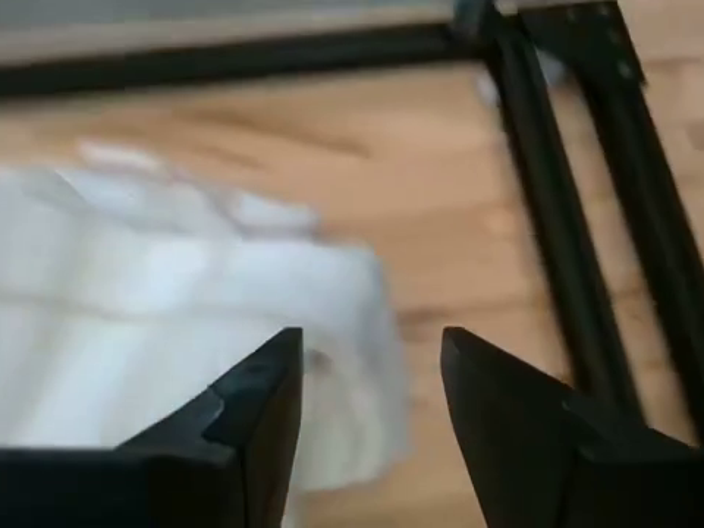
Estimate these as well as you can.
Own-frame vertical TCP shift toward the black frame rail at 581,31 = up
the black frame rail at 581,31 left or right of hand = right
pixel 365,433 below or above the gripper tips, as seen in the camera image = below
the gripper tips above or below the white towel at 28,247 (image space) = below
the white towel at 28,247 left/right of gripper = left
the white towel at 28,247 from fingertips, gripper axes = left 6.5 inches, down 0.8 inches and forward 5.1 inches
